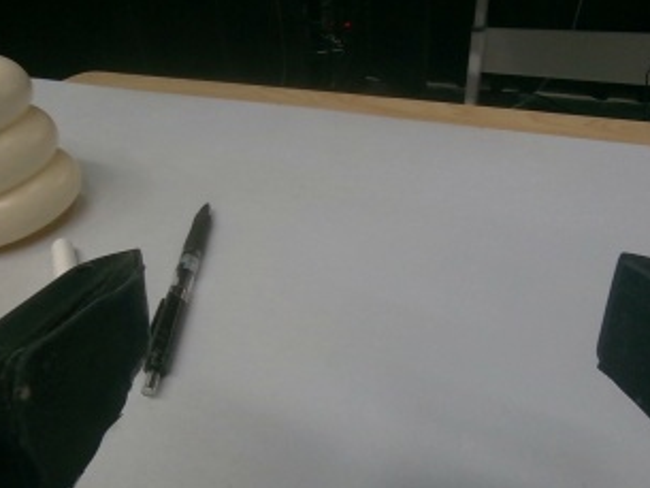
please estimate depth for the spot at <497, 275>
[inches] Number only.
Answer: 9.9
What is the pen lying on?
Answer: A white tabletop
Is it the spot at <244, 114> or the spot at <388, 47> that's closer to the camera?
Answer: spot at <244, 114>
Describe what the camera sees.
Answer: A black pen with a clear section lies on a pale, mostly empty table, between two dark gripper fingers. At the left edge is a cream-coloured object made of stacked rounded tiers, with a small white rod-like thing near it, partly hidden by the left finger. Behind the table it is dark, with a grey panel at the upper right and a small red light.
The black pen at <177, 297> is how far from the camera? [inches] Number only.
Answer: 9.6
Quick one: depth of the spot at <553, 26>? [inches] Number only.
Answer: 61.9
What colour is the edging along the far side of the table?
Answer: Light brown, like wood
